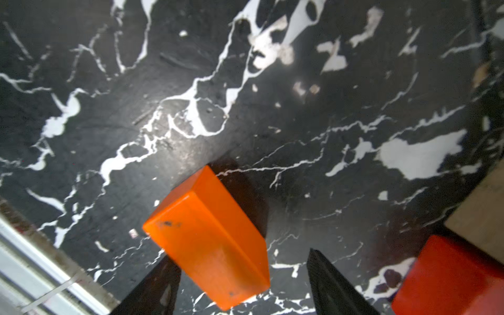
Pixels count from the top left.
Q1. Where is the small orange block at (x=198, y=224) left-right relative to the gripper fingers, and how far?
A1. Left by 0.9 in.

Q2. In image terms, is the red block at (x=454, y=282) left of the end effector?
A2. Nope.

